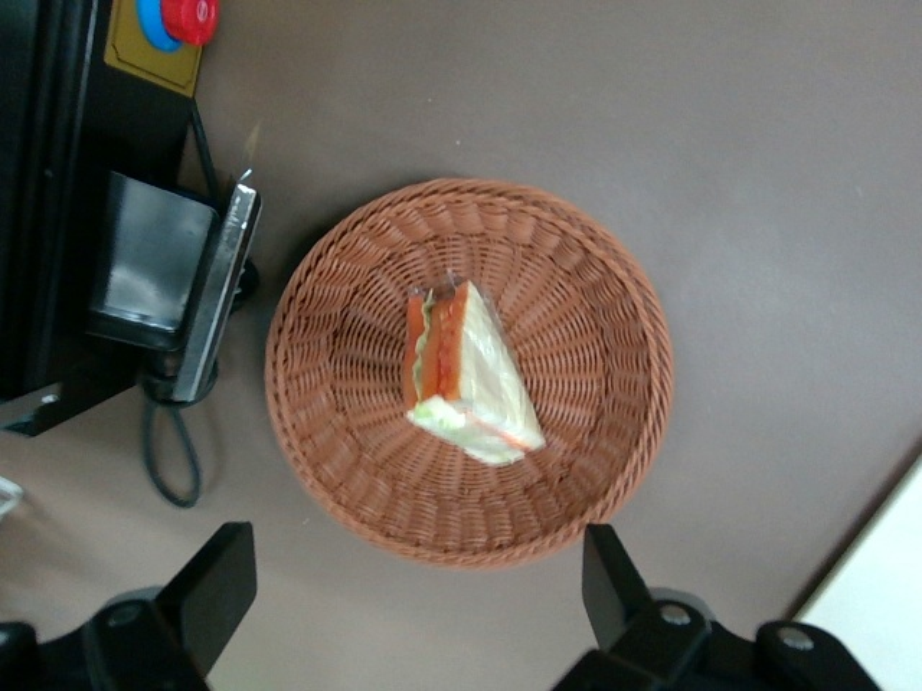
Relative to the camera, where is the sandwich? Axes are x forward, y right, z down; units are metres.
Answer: (0.336, 0.003, 0.015)
